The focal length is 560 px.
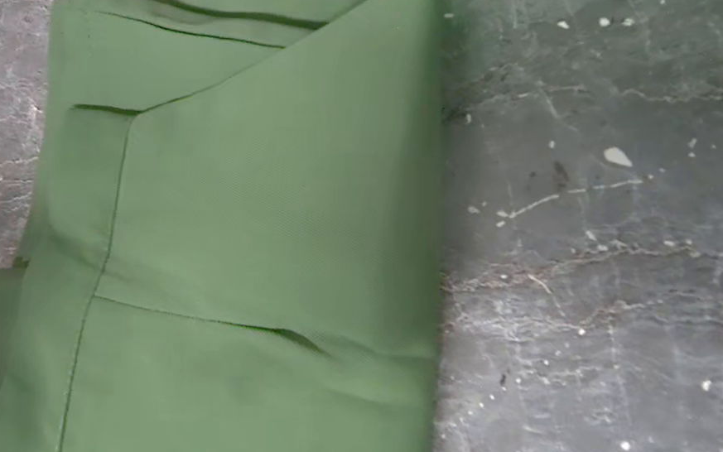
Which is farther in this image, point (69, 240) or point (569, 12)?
point (69, 240)

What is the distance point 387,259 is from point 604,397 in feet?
0.279

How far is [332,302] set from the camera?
211mm

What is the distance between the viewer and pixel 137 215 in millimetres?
248

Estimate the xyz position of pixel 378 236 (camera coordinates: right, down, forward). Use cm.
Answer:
(0.4, 0.4, 21.0)

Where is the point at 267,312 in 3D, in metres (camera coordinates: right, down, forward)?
(-0.039, 0.032, 0.217)

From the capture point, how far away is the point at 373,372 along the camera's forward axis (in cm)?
20.4

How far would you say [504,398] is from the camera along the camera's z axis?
0.677 ft

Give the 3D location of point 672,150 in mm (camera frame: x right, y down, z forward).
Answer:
(104, -24, 204)

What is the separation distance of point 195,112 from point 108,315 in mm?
95

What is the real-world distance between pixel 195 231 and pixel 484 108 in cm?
12.8

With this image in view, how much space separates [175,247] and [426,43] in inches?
5.19

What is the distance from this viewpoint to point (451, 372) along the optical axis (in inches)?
8.30

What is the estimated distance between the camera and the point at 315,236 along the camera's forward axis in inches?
8.56

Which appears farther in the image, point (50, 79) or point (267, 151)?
point (50, 79)

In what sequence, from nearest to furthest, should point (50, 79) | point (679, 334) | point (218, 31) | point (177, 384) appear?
point (679, 334) → point (177, 384) → point (218, 31) → point (50, 79)

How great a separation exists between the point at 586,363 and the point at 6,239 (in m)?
0.271

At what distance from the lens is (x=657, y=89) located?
8.16 inches

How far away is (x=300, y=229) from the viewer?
22.0 cm

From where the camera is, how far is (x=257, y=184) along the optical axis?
230 millimetres

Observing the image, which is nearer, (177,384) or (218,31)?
(177,384)

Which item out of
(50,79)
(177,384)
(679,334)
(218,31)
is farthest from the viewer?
(50,79)

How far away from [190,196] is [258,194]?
0.116ft
